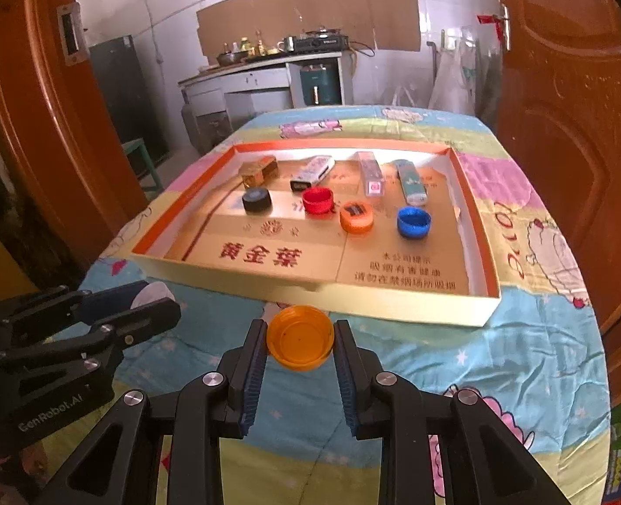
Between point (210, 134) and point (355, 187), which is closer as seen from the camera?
point (355, 187)

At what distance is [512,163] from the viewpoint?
316 mm

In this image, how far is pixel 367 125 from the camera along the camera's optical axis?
446mm

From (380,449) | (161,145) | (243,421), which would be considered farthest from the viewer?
(161,145)

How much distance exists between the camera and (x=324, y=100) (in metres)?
1.570

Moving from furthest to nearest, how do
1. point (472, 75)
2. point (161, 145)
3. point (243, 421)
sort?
point (161, 145), point (472, 75), point (243, 421)

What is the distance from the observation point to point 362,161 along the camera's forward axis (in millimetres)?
293

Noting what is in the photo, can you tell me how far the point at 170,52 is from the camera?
1.799m

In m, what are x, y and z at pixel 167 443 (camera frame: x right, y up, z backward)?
(-0.091, -0.122, -0.122)

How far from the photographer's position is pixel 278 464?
0.372ft

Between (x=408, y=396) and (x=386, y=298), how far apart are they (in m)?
0.092

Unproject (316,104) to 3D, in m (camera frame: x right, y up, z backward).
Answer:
(0.046, 0.983, -1.601)

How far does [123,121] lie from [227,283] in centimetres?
268.0

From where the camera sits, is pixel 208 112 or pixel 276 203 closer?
pixel 276 203

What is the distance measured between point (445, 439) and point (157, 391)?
7.07 inches

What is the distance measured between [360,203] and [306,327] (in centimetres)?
15.0

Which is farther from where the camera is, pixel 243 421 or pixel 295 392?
pixel 295 392

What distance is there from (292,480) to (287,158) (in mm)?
353

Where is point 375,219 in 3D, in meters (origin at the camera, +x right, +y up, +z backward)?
(0.060, 0.030, -0.241)

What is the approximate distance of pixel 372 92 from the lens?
5.660 feet

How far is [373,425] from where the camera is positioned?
0.205ft

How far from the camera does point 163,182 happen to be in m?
1.982

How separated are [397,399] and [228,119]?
2.132 meters
